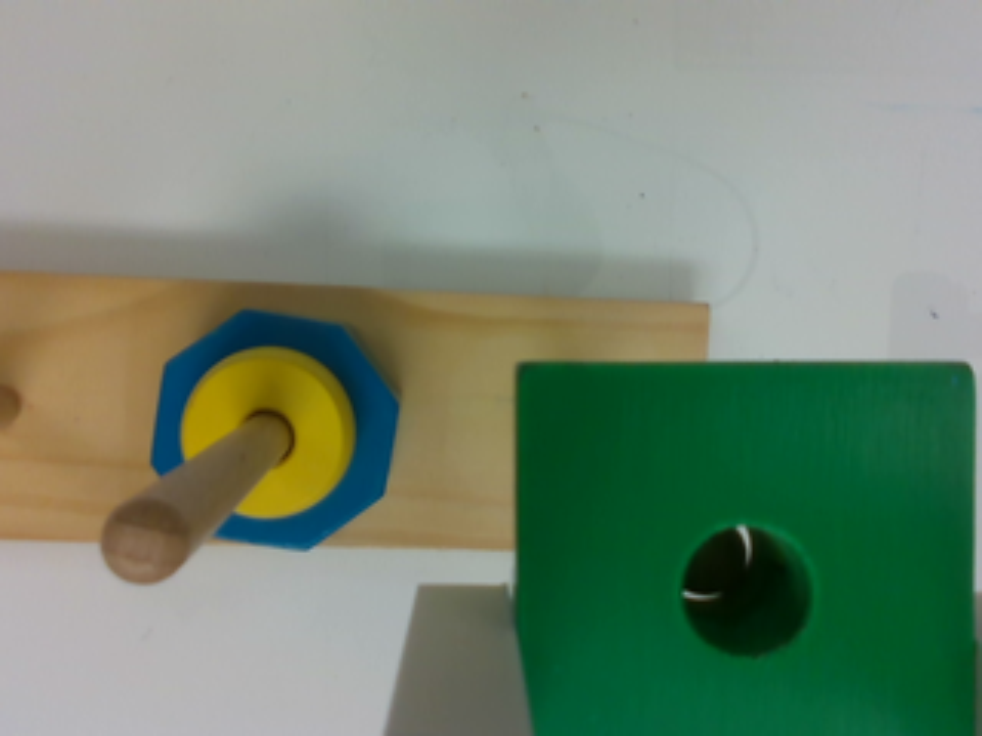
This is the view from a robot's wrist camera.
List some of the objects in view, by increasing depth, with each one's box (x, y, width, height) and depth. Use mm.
yellow round disc: [181, 347, 175, 171], 259 mm
blue octagonal block: [150, 310, 249, 239], 279 mm
wooden peg board: [0, 273, 709, 276], 304 mm

